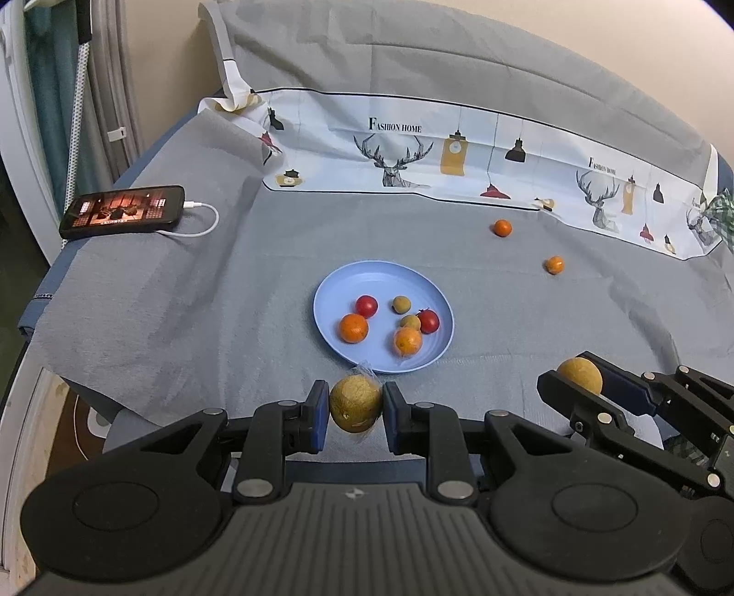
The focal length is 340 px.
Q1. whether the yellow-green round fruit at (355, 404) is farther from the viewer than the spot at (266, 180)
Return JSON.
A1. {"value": false}

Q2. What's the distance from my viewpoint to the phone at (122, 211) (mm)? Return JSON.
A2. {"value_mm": 315}

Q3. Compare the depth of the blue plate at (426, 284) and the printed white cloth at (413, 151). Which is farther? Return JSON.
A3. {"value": "printed white cloth"}

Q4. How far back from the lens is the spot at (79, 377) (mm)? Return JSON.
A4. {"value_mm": 211}

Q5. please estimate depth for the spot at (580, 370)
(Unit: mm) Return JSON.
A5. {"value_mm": 142}

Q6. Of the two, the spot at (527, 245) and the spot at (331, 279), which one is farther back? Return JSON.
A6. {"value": "spot at (527, 245)"}

